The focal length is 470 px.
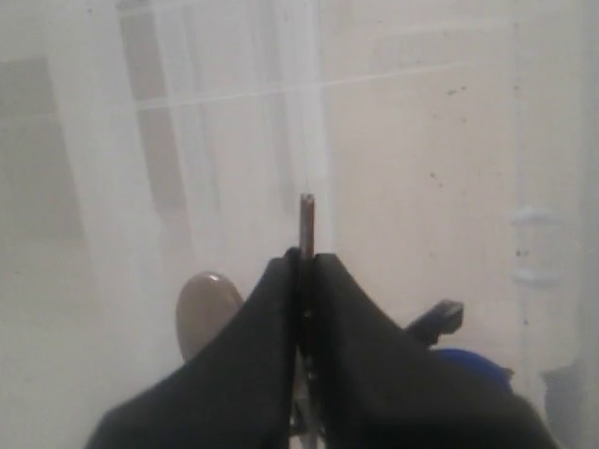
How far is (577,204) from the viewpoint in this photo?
226 mm

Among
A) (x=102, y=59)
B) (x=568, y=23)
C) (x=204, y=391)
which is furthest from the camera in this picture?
(x=102, y=59)

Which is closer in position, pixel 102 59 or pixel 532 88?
pixel 532 88

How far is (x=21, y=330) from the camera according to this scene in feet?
1.105

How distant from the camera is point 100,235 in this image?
14.47 inches

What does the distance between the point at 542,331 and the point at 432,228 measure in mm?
75

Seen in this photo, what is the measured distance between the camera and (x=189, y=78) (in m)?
0.291

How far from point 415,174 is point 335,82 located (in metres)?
0.069

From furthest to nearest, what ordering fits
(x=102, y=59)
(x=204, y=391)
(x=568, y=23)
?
(x=102, y=59), (x=568, y=23), (x=204, y=391)

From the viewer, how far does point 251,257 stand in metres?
0.307

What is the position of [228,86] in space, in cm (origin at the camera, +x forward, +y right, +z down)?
(28.0, -4.3, -8.3)

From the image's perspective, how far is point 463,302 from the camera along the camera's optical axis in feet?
0.864

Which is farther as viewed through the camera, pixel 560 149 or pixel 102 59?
pixel 102 59

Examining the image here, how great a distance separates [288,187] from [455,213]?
9.6 centimetres

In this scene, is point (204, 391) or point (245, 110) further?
point (245, 110)

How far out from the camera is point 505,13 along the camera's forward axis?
8.54 inches

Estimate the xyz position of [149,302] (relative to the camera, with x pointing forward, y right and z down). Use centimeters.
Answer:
(36.7, -11.6, 6.0)

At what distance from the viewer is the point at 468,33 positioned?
8.90 inches

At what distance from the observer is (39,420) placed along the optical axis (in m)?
0.339

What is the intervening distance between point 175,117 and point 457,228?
187 millimetres

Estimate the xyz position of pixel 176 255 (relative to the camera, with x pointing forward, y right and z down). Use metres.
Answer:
(0.338, -0.088, 0.022)

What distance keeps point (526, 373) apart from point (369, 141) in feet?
0.494

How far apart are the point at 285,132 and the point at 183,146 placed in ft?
0.247
